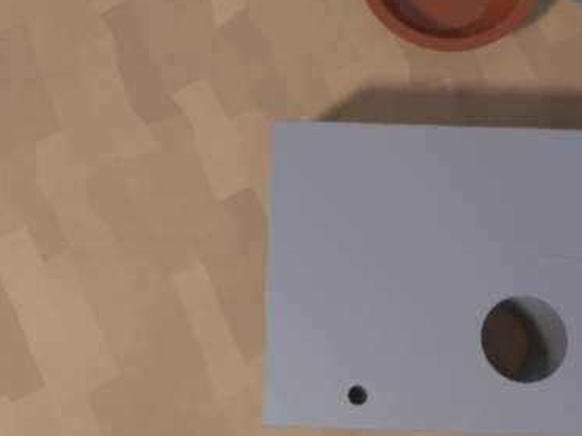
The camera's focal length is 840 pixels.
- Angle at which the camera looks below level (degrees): 79
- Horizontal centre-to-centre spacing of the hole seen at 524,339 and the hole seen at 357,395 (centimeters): 5.0
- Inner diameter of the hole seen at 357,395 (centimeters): 0.6
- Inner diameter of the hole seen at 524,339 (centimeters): 2.5
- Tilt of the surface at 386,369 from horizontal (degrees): 0
